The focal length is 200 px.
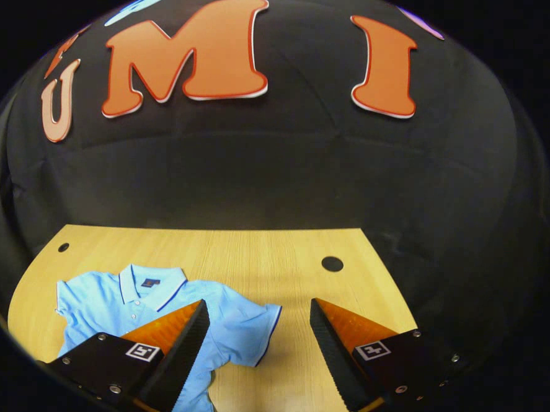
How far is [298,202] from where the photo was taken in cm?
45.1

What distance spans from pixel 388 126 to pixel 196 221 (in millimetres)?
513

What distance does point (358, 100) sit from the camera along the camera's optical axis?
0.29 m

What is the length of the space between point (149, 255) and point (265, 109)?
452 mm

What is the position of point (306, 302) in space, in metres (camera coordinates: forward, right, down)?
(0.313, 0.060, 0.193)

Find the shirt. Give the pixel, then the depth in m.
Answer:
[119,299], 0.267 m

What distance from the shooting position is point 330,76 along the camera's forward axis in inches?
10.48

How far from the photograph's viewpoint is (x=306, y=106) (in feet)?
1.00

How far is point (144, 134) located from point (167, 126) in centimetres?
5.8

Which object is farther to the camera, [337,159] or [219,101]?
[337,159]

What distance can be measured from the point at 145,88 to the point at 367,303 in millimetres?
617

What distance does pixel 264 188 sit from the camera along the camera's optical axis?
1.377 feet

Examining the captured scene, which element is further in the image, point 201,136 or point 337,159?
point 337,159

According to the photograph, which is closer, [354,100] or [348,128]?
[354,100]

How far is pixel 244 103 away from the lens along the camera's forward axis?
0.975 ft

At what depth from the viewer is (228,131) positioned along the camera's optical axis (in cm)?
33.1

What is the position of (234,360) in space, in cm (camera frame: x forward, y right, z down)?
(20.1, -5.3, 25.5)

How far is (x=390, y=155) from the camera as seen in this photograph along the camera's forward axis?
1.205ft
